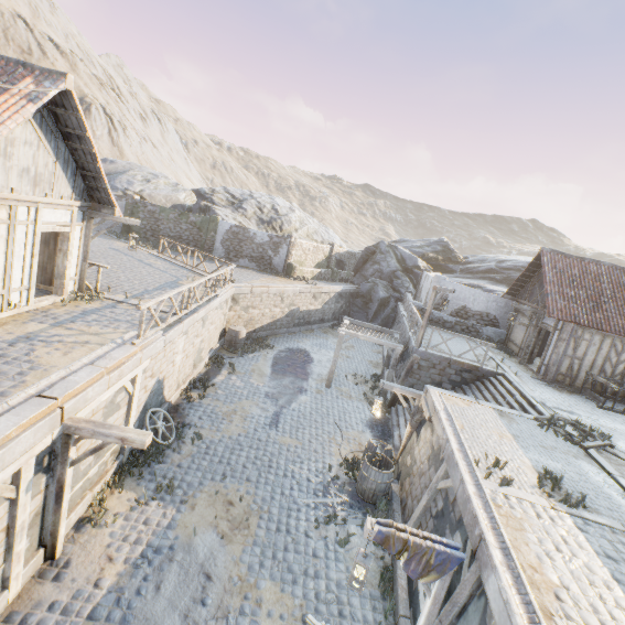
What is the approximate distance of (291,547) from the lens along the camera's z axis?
867cm

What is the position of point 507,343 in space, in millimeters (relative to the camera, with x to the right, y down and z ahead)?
(11699, 1817, 20738)

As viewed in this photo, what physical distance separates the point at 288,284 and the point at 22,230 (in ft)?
50.6

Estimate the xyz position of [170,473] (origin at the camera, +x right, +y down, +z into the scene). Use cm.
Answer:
(-388, 440, 1005)

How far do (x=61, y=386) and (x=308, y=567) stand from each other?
6.53 m

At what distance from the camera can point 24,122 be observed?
8282 mm

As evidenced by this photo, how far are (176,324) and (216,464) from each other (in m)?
4.53

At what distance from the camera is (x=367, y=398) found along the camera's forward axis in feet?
57.2

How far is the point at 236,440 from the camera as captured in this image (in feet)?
39.7

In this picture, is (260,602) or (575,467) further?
(575,467)

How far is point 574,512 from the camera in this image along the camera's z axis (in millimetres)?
6941

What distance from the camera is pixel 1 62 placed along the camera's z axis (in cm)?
789

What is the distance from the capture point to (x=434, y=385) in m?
16.4

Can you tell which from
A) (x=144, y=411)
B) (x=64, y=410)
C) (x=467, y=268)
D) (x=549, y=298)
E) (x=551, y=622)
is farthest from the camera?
(x=467, y=268)

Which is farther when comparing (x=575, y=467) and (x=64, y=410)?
(x=575, y=467)

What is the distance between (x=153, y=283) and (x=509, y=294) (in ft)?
64.0

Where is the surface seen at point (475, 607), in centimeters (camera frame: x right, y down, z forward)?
(255, 459, 559)

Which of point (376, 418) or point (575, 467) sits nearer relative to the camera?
point (575, 467)

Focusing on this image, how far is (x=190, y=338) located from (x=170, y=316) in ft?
8.48

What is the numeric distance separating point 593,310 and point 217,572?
17.5 m

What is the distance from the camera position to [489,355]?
1812 centimetres

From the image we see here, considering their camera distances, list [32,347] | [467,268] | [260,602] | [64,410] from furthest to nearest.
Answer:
[467,268], [32,347], [260,602], [64,410]

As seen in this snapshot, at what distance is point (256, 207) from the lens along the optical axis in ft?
117
